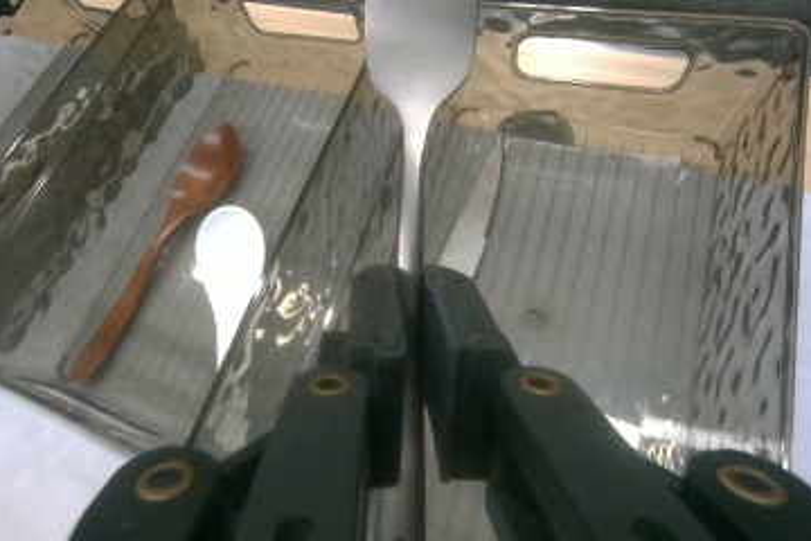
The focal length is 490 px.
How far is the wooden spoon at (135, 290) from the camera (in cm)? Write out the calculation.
Actual size ≈ 17.8 cm
Edges: (81, 382), (233, 129)
Size in the image = sqrt((233 - 81)^2 + (382 - 129)^2) = 295 px
Distance from the camera = focal length * actual size / size in the image = 490 * 17.8 / 295 = 29.6 cm
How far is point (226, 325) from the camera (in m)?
0.268
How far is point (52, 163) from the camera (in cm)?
29.2
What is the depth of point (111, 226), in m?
0.321
